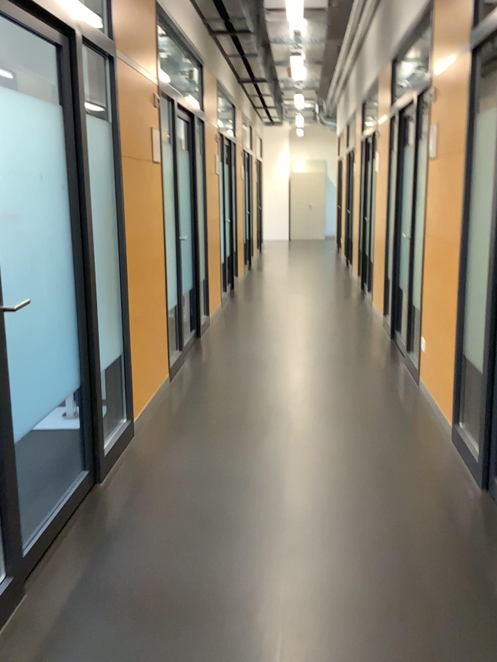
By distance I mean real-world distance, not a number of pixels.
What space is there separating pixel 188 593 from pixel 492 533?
128 centimetres

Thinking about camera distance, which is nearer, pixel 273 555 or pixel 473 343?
pixel 273 555

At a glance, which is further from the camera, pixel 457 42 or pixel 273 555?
pixel 457 42

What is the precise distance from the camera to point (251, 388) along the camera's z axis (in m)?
4.78

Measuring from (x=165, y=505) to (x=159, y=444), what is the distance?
764 mm

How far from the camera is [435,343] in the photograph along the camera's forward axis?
4040mm

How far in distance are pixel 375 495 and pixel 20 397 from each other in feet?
5.41

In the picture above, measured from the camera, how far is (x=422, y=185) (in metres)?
4.45

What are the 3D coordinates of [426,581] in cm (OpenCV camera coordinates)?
(64, 90, 245)

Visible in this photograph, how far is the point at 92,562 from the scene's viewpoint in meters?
2.62

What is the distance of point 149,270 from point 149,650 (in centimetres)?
239

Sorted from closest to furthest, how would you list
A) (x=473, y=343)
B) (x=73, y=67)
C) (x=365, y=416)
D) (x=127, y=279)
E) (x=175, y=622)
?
(x=175, y=622) → (x=73, y=67) → (x=473, y=343) → (x=127, y=279) → (x=365, y=416)

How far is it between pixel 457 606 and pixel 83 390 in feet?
5.96

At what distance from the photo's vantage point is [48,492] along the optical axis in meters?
2.75

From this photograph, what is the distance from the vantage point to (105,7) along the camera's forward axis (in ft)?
11.2

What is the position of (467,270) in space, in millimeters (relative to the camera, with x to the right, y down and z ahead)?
(1152, -319, 3547)

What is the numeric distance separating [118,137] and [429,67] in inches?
81.9

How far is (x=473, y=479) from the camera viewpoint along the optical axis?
3.30 meters

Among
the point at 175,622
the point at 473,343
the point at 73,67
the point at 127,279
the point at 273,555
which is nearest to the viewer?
the point at 175,622

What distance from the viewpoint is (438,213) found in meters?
4.10

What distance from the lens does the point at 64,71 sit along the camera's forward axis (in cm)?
292

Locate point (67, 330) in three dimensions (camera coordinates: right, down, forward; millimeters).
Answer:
(-804, -1, 3025)

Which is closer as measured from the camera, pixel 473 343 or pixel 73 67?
pixel 73 67
